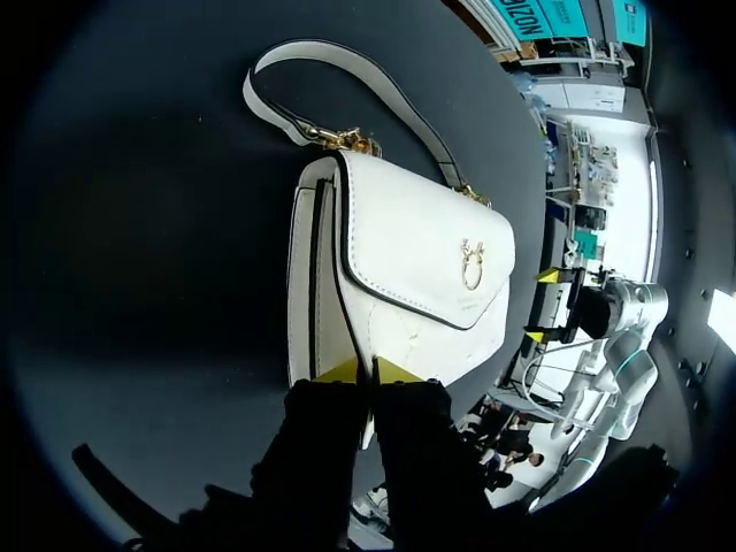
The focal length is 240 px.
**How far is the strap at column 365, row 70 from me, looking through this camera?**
About 0.124m.

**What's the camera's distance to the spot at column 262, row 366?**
About 0.128m.

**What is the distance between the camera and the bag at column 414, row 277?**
About 0.112m.

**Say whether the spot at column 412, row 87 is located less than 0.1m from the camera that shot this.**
No.

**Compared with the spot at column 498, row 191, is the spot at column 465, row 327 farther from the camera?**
No.

